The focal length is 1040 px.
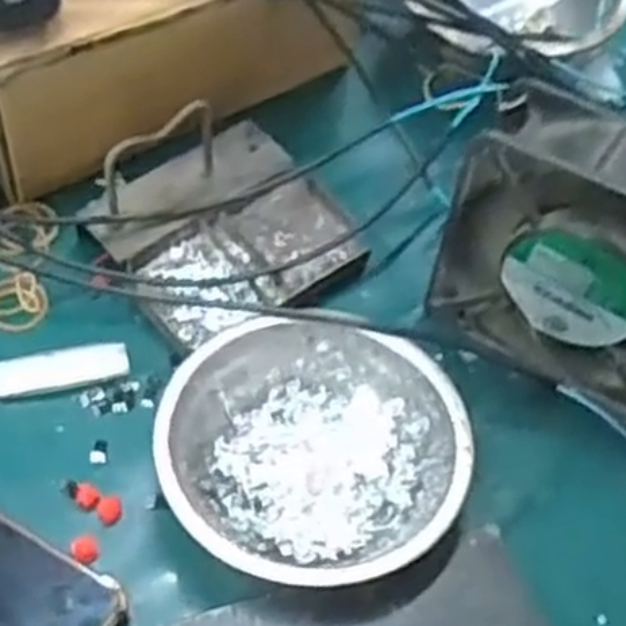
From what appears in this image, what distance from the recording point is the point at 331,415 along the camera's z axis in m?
0.477

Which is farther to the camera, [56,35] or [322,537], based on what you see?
[56,35]

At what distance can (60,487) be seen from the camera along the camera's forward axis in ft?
1.464

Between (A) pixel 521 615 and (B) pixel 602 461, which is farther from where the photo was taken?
(B) pixel 602 461

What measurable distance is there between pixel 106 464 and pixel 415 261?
19.2cm

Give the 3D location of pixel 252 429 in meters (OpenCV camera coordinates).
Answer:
(-0.027, 0.052, 0.467)

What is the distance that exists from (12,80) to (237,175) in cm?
12.3

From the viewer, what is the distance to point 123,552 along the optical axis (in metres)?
0.436

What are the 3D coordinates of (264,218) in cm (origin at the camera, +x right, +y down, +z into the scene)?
(-2.5, -4.7, 54.2)

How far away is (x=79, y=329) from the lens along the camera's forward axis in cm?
50.5

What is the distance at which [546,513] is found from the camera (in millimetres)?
460

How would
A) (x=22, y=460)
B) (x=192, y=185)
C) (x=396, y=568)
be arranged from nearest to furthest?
(x=396, y=568) < (x=22, y=460) < (x=192, y=185)

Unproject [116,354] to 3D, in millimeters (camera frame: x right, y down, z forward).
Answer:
(-93, 20, 489)

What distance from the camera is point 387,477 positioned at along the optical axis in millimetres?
454

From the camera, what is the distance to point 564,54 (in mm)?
585

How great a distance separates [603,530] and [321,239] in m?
0.194

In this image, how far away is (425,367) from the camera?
459 mm

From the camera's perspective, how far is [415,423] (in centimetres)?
46.2

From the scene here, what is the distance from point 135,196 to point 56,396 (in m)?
0.109

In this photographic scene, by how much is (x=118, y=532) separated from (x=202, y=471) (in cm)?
4.5

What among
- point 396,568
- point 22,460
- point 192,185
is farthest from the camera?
point 192,185

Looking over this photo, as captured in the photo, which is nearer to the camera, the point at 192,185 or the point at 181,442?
the point at 181,442
